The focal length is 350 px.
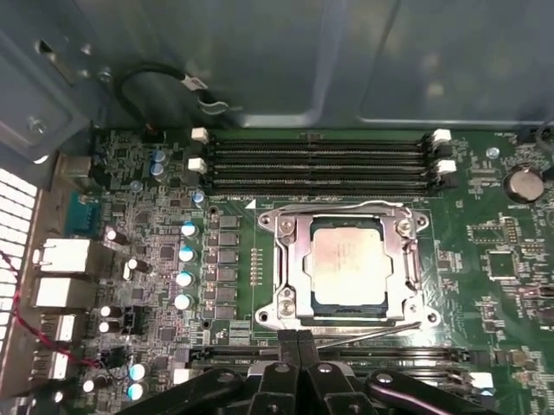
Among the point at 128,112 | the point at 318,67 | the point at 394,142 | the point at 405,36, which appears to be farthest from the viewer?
the point at 394,142

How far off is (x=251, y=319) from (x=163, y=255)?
6.3 centimetres

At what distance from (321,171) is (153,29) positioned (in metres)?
0.117

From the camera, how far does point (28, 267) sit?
167mm

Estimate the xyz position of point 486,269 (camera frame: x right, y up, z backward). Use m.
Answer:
(0.123, -0.034, -0.199)

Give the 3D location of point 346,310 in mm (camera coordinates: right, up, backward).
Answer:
(39, -55, -188)

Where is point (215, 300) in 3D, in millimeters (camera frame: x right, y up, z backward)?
(-34, -51, -194)

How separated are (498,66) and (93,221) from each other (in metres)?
0.237

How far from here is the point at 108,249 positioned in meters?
0.197

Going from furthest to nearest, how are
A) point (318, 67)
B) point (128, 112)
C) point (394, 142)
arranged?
point (394, 142) > point (128, 112) > point (318, 67)

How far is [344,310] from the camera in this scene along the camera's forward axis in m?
0.188

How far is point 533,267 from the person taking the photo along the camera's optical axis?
0.199 m

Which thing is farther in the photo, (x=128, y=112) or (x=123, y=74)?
(x=128, y=112)

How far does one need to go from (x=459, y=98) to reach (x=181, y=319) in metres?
0.202

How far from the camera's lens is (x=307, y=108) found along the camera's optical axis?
210 millimetres

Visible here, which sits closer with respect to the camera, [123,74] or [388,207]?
[123,74]

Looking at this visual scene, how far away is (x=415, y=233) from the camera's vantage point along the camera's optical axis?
20.2cm

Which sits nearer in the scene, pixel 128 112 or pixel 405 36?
pixel 405 36

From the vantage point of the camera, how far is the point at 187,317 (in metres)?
0.192

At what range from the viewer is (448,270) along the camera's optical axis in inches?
7.83

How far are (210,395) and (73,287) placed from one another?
0.376 feet

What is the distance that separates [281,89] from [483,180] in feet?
0.455

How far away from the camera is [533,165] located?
0.219 m
